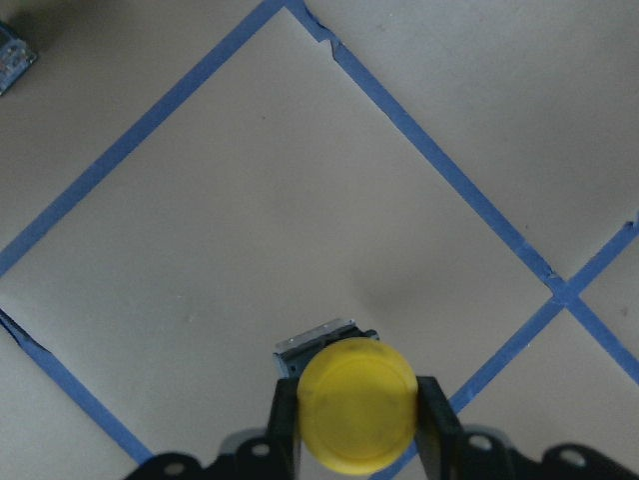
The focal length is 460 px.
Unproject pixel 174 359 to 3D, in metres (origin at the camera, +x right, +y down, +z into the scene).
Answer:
(-0.084, 0.068, 0.265)

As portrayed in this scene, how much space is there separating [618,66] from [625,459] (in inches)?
9.26

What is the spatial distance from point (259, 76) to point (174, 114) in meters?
0.05

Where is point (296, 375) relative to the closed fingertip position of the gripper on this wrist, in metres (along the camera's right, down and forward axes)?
(-0.022, -0.001, 0.033)

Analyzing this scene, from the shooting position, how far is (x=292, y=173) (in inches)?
10.52

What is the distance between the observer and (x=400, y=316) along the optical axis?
0.888ft

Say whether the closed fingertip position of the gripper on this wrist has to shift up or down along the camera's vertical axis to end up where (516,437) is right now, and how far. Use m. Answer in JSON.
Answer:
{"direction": "down", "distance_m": 0.059}

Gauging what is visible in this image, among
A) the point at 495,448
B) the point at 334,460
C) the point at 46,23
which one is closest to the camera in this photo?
the point at 495,448

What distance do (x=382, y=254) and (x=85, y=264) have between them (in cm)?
17.0

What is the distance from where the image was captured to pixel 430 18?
10.63 inches

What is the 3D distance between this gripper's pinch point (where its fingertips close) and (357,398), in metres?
0.03

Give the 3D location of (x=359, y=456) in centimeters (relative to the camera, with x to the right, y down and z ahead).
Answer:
(1.1, 6.3, 13.5)

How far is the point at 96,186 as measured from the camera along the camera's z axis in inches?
10.34

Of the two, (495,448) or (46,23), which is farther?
(46,23)

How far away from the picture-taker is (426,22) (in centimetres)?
27.0

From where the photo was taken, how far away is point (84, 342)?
0.26 meters

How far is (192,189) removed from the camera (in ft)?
0.87

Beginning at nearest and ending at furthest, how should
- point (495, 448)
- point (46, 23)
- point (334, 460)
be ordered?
1. point (495, 448)
2. point (334, 460)
3. point (46, 23)

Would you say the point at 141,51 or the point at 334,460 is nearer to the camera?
the point at 334,460

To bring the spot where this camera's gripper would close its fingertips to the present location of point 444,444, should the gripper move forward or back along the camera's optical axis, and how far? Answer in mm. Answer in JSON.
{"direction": "back", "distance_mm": 41}

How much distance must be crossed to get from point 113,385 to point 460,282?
0.684ft

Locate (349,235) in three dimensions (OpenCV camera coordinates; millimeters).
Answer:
(16, -3, 269)

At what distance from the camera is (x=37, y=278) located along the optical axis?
26.2 cm

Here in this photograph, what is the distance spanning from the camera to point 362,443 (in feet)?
0.45

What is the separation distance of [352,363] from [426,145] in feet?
0.55

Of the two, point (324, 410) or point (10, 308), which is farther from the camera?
point (10, 308)

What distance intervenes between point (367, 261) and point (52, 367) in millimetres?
189
